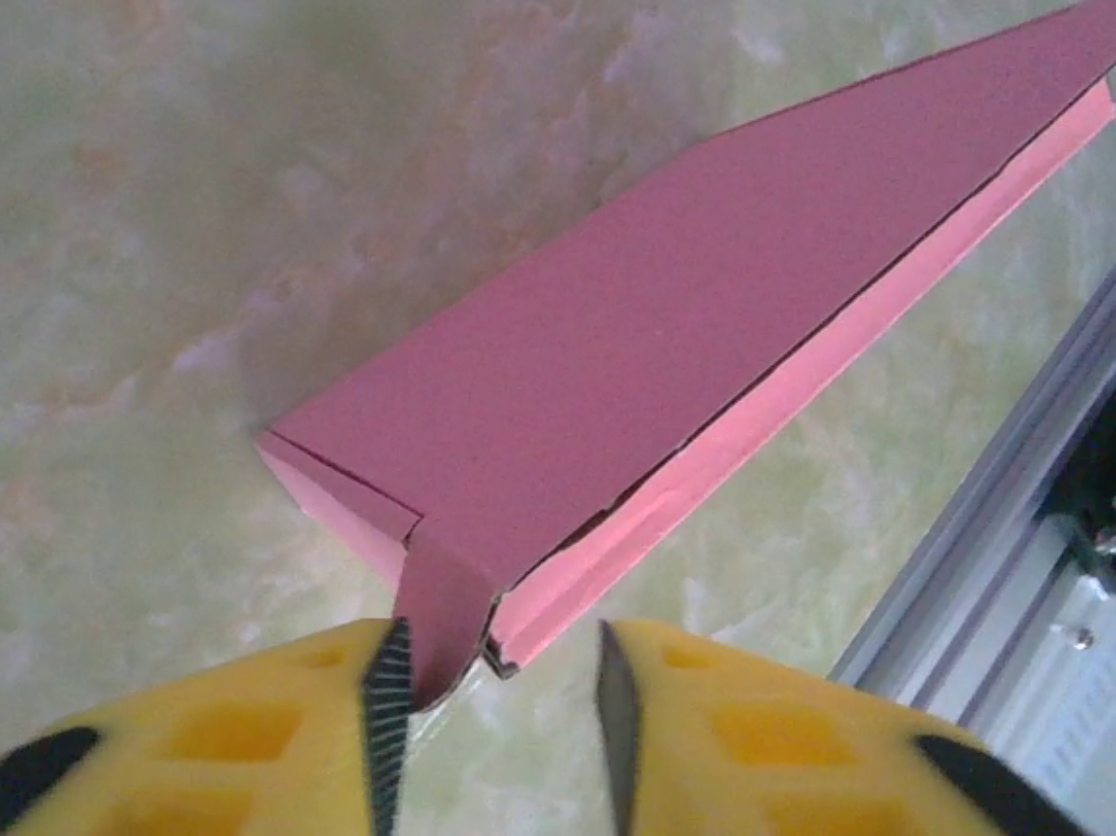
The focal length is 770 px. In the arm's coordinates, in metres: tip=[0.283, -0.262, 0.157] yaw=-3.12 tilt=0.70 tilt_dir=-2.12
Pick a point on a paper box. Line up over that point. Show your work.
Paper box: at (514, 455)
Spot straight below the gripper: (499, 605)
Offset right in the picture ≈ 0.013 m
Offset up in the picture ≈ 0.018 m
Picture right, in the arm's axes = (cos(yaw), sin(yaw)) = (cos(-3.12), sin(-3.12)) = (-1.000, -0.022)
Picture up, in the arm's axes = (-sin(yaw), cos(yaw)) = (0.022, -1.000)
Move = offset right × picture right + offset up × picture up = 0.013 × (-1.000, -0.022) + 0.018 × (0.022, -1.000) = (-0.013, -0.018) m
New position = tip + move = (0.283, -0.262) + (-0.013, -0.018) = (0.270, -0.280) m
Distance to move = √((-0.013)² + (-0.018)²) = 0.022 m
Lined up before the move (within 0.02 m)? 0.022 ≥ 0.02, so no
